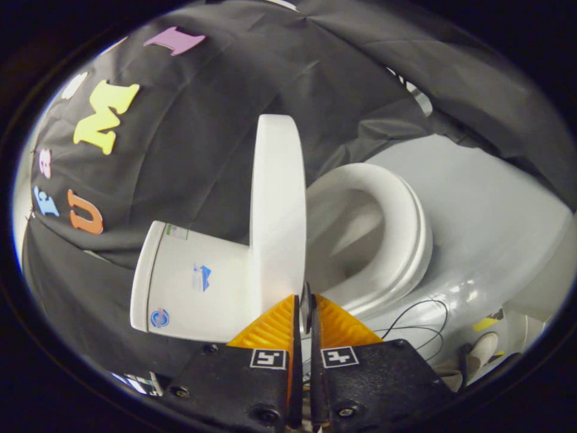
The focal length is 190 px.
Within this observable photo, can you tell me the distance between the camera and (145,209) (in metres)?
0.89

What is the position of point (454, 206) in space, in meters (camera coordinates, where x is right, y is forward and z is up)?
(0.565, 0.478, 0.043)

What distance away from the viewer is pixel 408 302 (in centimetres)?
47.5

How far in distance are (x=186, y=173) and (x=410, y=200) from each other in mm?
961

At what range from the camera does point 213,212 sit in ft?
3.53

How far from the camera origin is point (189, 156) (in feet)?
2.68

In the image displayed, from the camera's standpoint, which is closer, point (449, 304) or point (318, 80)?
point (449, 304)

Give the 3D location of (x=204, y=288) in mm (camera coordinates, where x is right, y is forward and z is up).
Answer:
(-214, 422, -206)

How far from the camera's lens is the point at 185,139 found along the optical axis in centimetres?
75.1

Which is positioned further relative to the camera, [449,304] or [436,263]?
[436,263]

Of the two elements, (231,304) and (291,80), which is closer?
(231,304)

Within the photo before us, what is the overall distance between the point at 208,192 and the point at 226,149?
287 millimetres

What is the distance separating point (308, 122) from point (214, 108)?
0.48 meters

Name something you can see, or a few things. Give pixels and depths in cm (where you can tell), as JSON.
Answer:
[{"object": "open bowl", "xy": [351, 234]}, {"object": "glossy grey floor", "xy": [483, 198]}, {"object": "seat ring", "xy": [408, 228]}, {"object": "tank", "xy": [195, 282], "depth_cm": 41.8}, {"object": "shoe", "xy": [480, 349]}, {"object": "white toilet lid", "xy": [276, 204]}]

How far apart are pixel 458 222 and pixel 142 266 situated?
919 millimetres

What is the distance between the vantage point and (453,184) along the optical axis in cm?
50.3

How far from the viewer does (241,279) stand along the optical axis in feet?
1.67

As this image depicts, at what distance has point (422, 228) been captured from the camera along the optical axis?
249 millimetres
